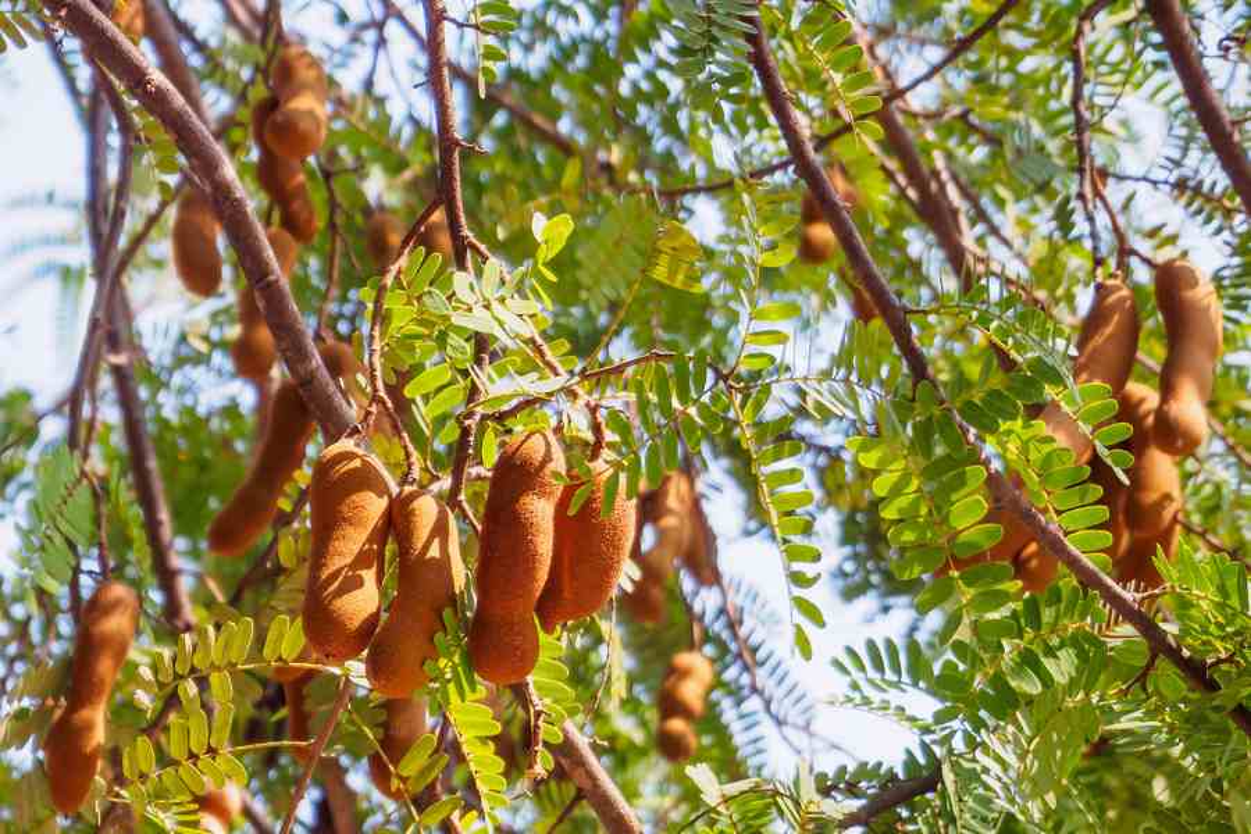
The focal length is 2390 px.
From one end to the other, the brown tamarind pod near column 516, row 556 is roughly 9.8 centimetres.
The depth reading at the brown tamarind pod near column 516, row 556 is 91.8 centimetres.
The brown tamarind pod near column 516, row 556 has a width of 2.7 centimetres.
